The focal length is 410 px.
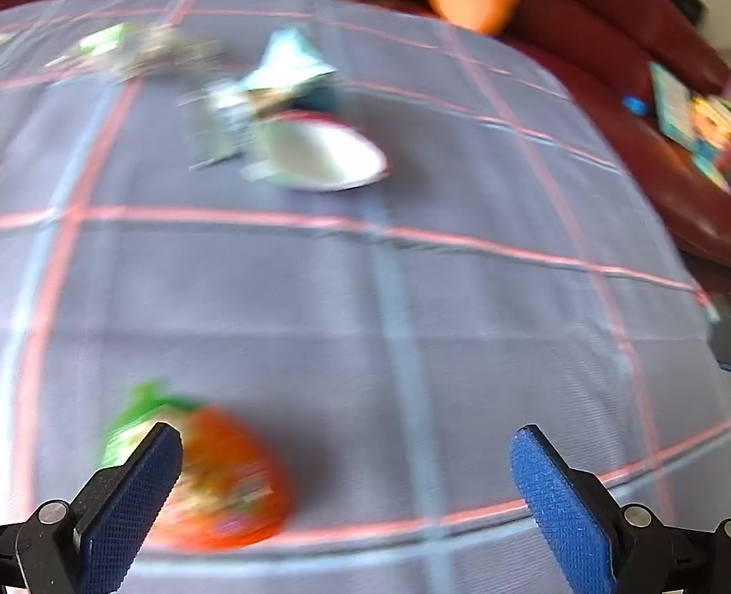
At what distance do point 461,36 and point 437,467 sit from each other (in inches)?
21.73

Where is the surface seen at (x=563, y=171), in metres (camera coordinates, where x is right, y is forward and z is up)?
(0.190, 0.347, 0.121)

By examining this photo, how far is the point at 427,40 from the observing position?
1.416 feet

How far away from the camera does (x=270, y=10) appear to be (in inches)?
14.42

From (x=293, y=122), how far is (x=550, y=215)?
205 millimetres

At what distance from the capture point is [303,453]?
14.9cm

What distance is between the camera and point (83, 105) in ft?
0.70

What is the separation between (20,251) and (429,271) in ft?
0.72

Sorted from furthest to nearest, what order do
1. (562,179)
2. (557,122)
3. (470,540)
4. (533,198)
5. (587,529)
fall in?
(557,122) → (562,179) → (533,198) → (470,540) → (587,529)

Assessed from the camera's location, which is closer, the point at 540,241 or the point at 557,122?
the point at 540,241

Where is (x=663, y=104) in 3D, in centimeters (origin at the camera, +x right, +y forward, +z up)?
(101.8, 100.3, 66.7)

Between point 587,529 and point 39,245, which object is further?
point 39,245

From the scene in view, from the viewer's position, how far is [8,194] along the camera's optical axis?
6.41 inches

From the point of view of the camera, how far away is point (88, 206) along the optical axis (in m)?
0.17

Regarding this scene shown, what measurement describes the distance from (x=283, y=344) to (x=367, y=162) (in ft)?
0.38

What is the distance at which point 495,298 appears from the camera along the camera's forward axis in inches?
8.90

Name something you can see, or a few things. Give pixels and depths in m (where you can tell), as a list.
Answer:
- white paper bowl (329, 155): 0.221 m
- red sofa (708, 198)
- blue wrapper (289, 65): 0.228 m
- plaid tablecloth (355, 318): 0.190 m

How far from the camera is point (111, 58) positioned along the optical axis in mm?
204
